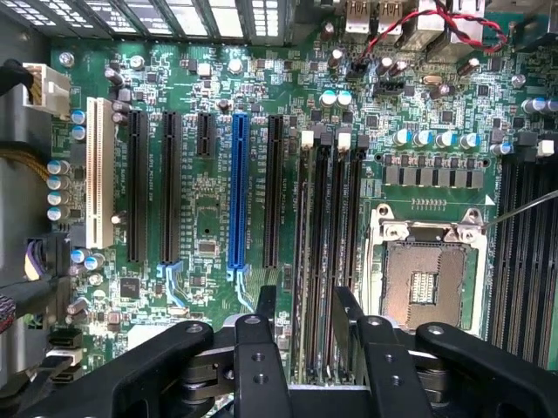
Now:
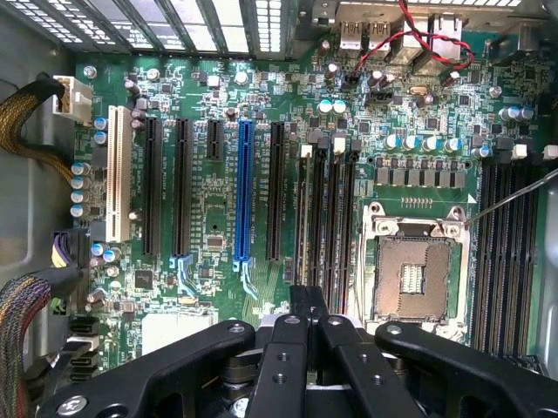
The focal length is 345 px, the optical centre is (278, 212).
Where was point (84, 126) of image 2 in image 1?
[61, 120]
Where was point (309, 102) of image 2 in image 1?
[310, 93]
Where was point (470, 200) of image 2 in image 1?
[488, 202]
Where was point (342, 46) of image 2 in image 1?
[348, 29]
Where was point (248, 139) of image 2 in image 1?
[243, 135]
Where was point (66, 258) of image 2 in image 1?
[40, 268]
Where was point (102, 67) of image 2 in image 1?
[80, 54]
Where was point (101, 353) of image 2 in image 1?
[85, 367]
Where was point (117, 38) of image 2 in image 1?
[94, 21]
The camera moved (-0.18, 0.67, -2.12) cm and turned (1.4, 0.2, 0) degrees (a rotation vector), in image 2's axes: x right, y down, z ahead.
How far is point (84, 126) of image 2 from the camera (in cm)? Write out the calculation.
In image 1: (61, 120)
Lens distortion: small
Without the rotation = (61, 120) rotated by (-1.4, -0.2, 0) degrees = (61, 129)
Parallax in x = 61 − 84 = -23 px
Pixels from centre = 61 − 278 = -217 px
Depth = (focal length × move right − pixels from centre × move ahead) ÷ parallax = (345 × (-0.18) − (-217) × (-2.12)) ÷ (-23) = (-62.1 − 460.04) ÷ (-23) = -522.14 ÷ (-23) = 22.7 cm
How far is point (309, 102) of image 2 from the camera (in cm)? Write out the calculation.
In image 1: (310, 93)
Lens distortion: small
Without the rotation = (310, 93) rotated by (-1.4, -0.2, 0) degrees = (309, 102)
Parallax in x = 309 − 309 = 0 px, too small to triangulate
Depth by eye ≈ 22.9 cm
